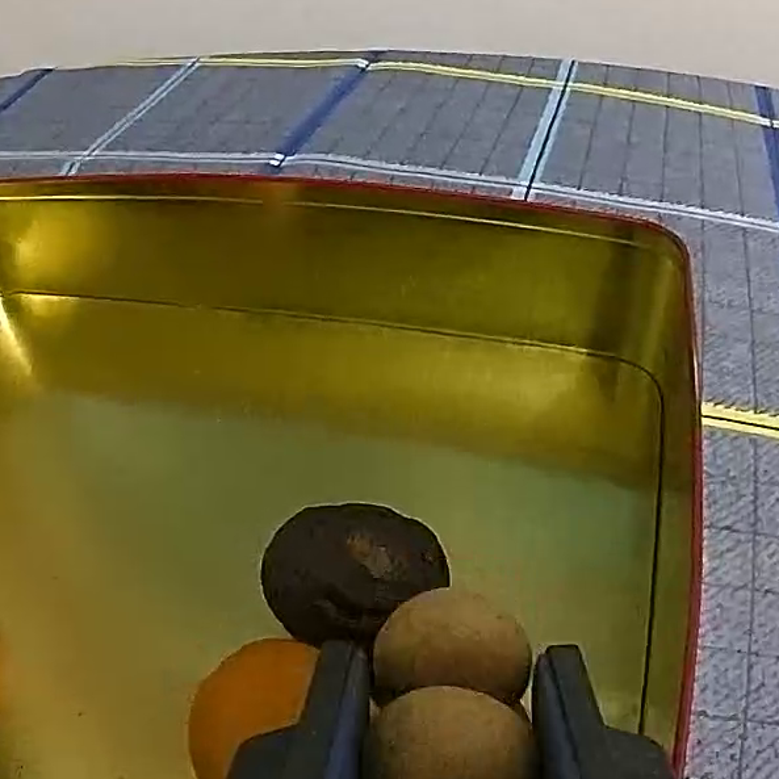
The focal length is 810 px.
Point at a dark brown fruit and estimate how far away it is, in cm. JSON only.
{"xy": [352, 573], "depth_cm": 15.2}
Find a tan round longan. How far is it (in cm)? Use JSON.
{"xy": [448, 765], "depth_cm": 10.1}
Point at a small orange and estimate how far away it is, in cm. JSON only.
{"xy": [256, 708], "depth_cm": 12.9}
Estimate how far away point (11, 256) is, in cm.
24.3
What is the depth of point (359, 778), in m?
0.102
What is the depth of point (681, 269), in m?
0.181
